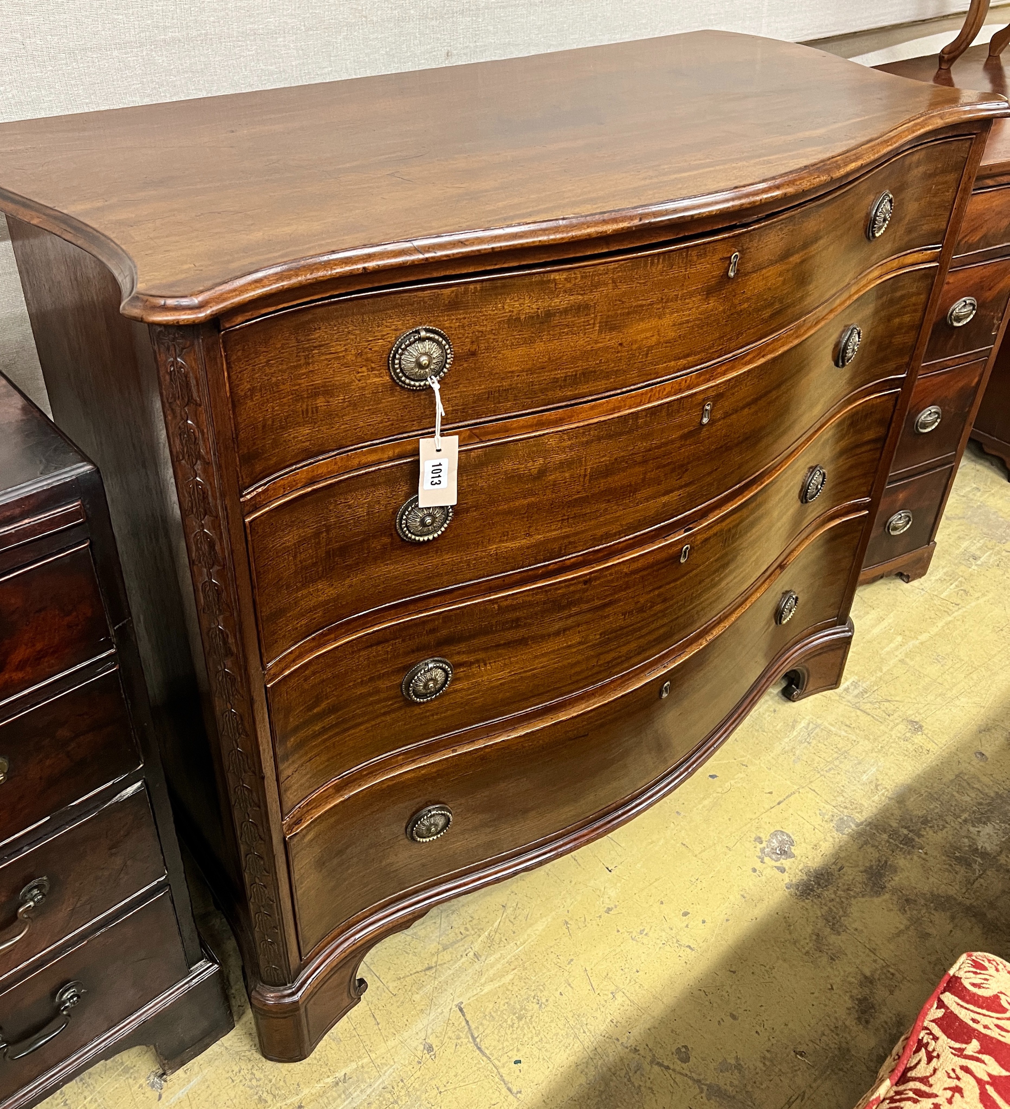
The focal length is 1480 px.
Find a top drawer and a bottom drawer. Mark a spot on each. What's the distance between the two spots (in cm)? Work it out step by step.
Top drawer: pixel (566, 322), depth ≈ 146.0 cm
Bottom drawer: pixel (554, 757), depth ≈ 185.7 cm
Difference across the image ≈ 48.4 cm
Depth difference = 185.7 - 146.0 = 39.7 cm
Total distance = √(difference across the image² + depth difference²) = √(48.4² + 39.7²) = 62.6 cm
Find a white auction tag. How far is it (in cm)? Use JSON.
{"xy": [438, 471], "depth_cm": 146.2}
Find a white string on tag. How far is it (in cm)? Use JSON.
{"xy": [437, 413], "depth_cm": 142.0}
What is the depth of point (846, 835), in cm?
222.8
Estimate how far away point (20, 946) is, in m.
1.579
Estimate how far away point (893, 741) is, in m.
2.413
